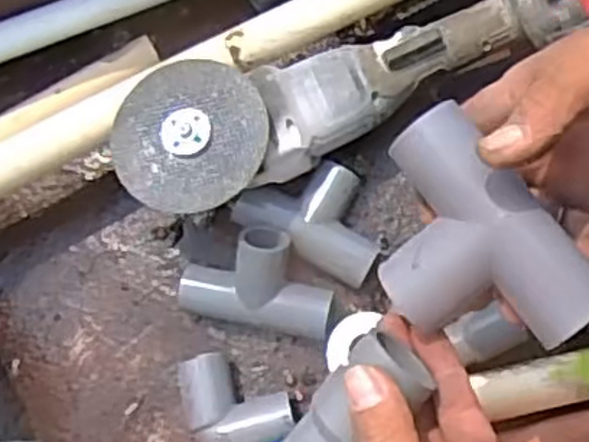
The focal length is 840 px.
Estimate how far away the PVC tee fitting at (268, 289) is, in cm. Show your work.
Edges: (181, 274), (339, 312)
Actual size ≈ 10.9 cm
Apparent size = √((339 − 181)² + (312 − 274)²) = 163 px
Distance = focal length × actual size ÷ apparent size = 840 × 10.9 ÷ 163 = 56.2 cm
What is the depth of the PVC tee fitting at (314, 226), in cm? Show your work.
Edges: (241, 196), (374, 270)
Actual size ≈ 10.7 cm
Apparent size = √((374 − 241)² + (270 − 196)²) = 152 px
Distance = focal length × actual size ÷ apparent size = 840 × 10.7 ÷ 152 = 59.1 cm
